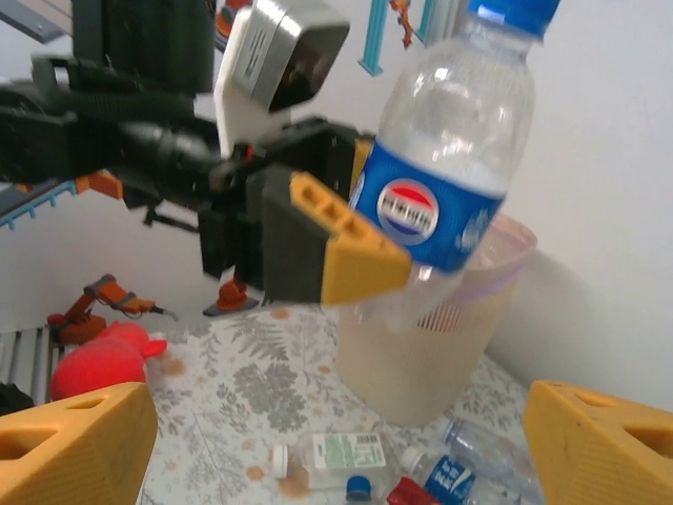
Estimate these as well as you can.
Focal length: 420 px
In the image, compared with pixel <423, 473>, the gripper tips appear higher.
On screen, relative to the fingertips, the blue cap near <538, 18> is higher.
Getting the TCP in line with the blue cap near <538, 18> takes 6.9 cm to the right and 8.2 cm up.
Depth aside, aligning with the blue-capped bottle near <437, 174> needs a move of 3.8 cm to the right and 2.8 cm up.
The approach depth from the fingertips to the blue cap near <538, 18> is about 9.5 cm.
